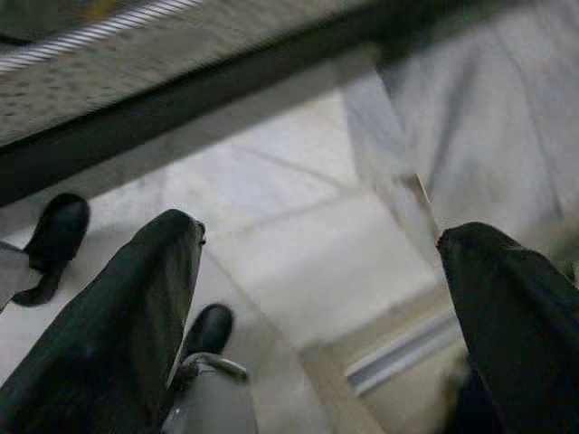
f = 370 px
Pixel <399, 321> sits 24 inches from the camera.
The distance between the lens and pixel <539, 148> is 29 inches.
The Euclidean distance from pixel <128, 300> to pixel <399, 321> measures 24 inches.
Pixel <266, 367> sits 25 inches from the camera.
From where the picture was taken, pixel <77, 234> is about 23 inches away.
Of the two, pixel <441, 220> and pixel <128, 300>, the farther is pixel <441, 220>.
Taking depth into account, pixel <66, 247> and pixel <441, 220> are 26 inches apart.
